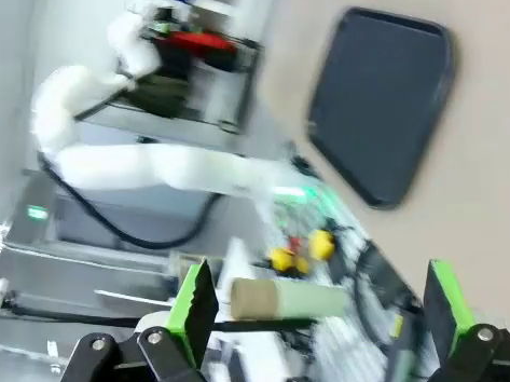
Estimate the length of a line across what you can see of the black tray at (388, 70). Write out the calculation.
Actual span ≈ 26.2 cm
Edges: (350, 184), (406, 18)
Span in pixels = √((406 - 350)² + (184 - 18)²) = 175 px
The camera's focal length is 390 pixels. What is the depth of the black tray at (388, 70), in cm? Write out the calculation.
Depth = focal length × actual span / span in pixels = 390 × 26.2 / 175 = 58.4 cm
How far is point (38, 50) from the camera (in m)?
3.431
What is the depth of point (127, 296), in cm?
328.7
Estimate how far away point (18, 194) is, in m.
3.714
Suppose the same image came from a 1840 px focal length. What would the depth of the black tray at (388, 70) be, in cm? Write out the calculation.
Depth = focal length × actual span / span in pixels = 1840 × 26.2 / 175 = 275.5 cm
